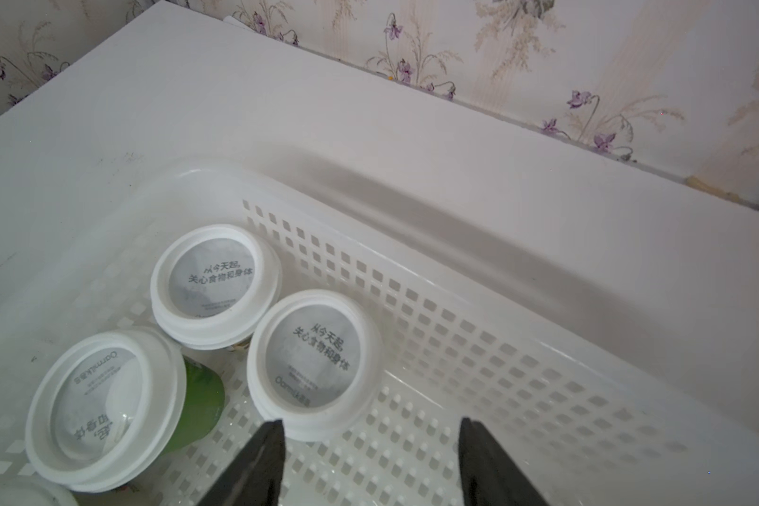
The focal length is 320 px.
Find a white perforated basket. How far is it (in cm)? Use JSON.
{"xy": [644, 468], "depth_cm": 16.2}
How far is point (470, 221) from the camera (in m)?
0.298
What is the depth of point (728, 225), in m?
0.286
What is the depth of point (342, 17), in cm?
40.9
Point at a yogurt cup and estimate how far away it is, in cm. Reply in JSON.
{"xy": [125, 401], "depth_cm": 15.7}
